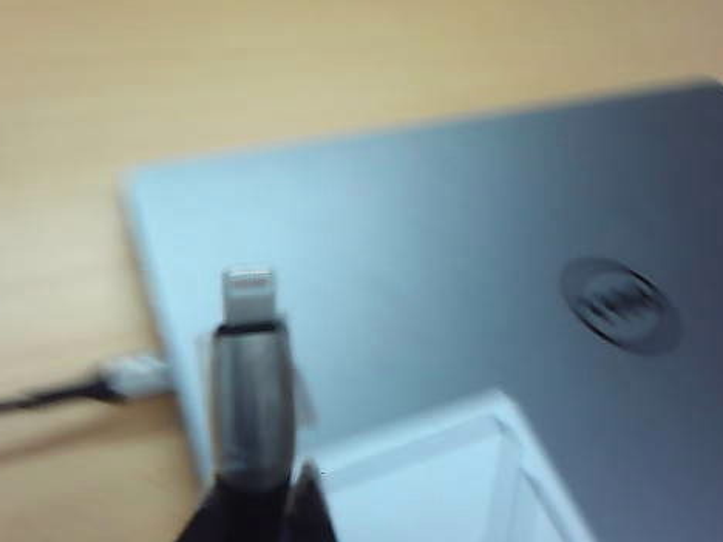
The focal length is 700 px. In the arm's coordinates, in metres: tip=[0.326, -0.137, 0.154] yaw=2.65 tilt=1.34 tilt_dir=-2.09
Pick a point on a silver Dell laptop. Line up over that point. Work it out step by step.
Silver Dell laptop: pixel (601, 261)
Going straight down, the gripper lands at: (265, 491)
Offset right in the image ≈ 0.128 m
Offset up in the image ≈ 0.149 m
Image right, in the arm's axes = (cos(yaw), sin(yaw)) = (cos(2.65), sin(2.65)) = (-0.882, 0.472)
Image up, in the arm's axes = (-sin(yaw), cos(yaw)) = (-0.472, -0.882)
Move = offset right * image right + offset up * image up = 0.128 * (-0.882, 0.472) + 0.149 * (-0.472, -0.882) = (-0.183, -0.071) m
New position = tip + move = (0.326, -0.137) + (-0.183, -0.071) = (0.143, -0.208) m
Length of the move = sqrt((-0.183)^2 + (-0.071)^2) = 0.196 m
Already lined up (within 0.02 m)? 0.196 >= 0.02, so no
